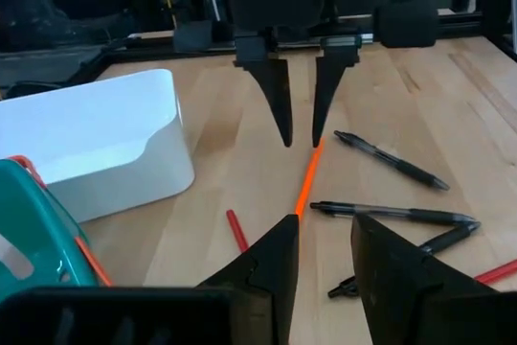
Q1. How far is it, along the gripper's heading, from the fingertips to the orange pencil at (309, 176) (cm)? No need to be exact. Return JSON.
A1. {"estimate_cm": 20}

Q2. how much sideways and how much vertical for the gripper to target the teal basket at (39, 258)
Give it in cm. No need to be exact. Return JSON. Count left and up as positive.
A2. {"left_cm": 23, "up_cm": -10}

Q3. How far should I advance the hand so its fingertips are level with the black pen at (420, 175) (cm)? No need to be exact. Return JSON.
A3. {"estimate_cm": 19}

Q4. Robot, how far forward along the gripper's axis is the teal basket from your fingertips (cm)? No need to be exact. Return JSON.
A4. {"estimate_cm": 12}

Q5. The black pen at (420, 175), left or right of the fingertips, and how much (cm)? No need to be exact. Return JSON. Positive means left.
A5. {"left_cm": -11}

